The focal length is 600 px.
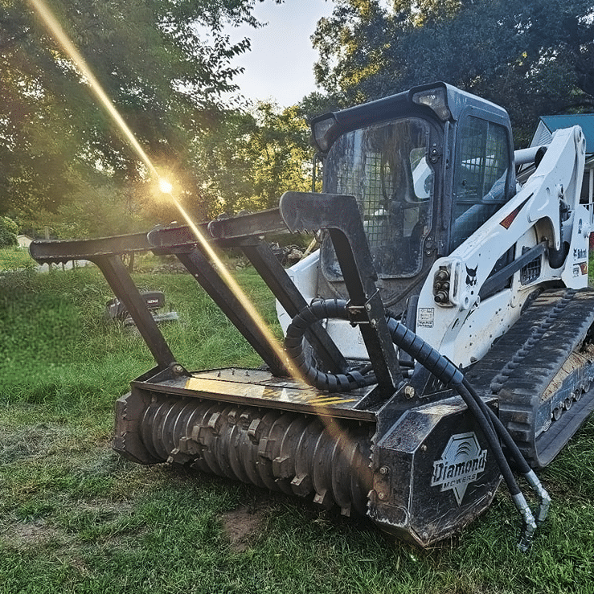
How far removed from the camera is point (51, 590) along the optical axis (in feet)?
7.82

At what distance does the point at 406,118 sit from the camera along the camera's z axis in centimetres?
346

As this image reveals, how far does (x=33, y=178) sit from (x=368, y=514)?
989 centimetres

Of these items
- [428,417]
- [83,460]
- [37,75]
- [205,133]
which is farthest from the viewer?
[205,133]

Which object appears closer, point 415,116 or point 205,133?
point 415,116

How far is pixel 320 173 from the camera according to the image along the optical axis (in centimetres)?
420

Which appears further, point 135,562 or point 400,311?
point 400,311

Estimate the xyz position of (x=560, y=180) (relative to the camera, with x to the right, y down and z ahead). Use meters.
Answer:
(1.78, -0.79, 4.09)

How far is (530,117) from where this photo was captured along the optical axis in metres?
19.7

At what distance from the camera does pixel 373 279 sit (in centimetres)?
235

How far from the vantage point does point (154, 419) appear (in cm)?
345

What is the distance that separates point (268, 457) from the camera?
2794 millimetres

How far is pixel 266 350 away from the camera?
3.15 metres

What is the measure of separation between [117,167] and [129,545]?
32.1 ft

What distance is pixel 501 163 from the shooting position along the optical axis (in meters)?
3.79

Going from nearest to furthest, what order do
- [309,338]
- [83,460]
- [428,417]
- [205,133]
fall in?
[428,417], [309,338], [83,460], [205,133]

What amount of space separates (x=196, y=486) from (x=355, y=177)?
6.72 feet

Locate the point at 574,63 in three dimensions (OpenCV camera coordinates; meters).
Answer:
(9.04, -7.62, 19.75)

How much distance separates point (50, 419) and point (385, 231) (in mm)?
3262

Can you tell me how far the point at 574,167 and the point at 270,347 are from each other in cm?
274

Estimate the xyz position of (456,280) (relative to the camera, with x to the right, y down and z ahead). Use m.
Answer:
(0.78, -0.08, 2.97)

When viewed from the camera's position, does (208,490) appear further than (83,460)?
No

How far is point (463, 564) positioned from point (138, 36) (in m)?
9.39
